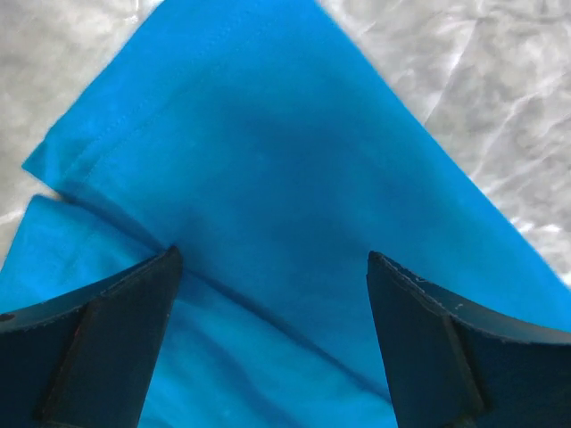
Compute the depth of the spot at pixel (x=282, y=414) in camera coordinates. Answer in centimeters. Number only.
19.0
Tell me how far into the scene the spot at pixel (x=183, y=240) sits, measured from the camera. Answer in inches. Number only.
5.8
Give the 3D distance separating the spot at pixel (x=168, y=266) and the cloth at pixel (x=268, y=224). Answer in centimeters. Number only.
4.4
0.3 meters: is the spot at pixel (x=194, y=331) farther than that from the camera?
No.
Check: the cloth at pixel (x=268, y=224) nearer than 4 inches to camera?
No.
